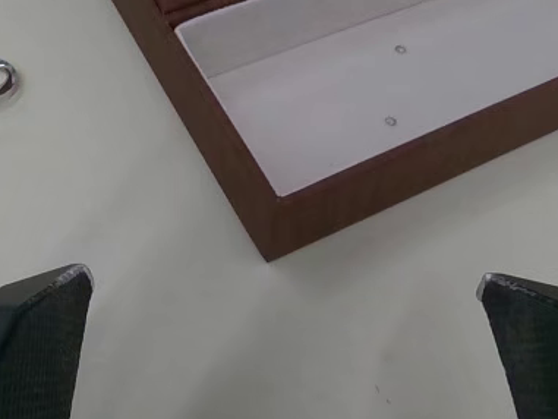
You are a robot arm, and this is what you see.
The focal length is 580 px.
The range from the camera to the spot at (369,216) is 15.9 centimetres.
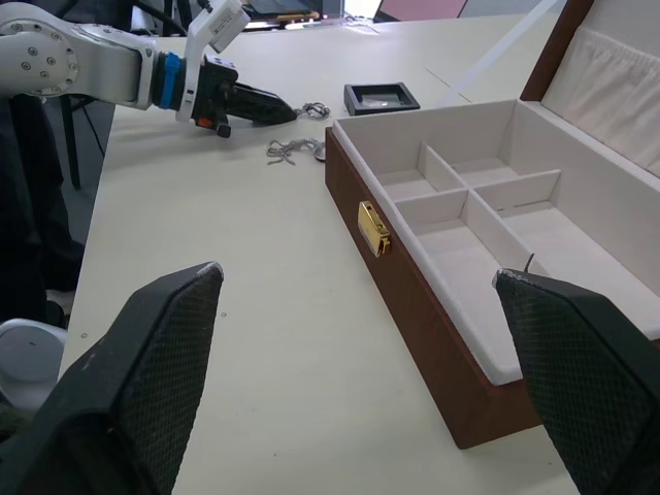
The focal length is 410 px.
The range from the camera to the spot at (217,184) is 33.7 centimetres.
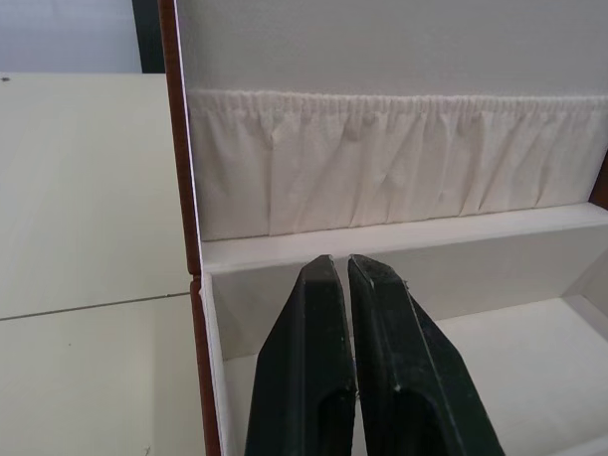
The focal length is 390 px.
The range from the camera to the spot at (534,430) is 15.4 centimetres.
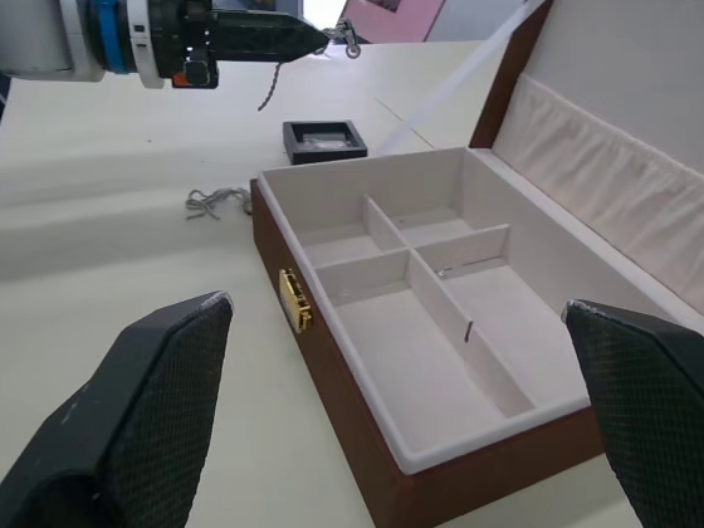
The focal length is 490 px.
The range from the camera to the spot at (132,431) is 6.0 centimetres.
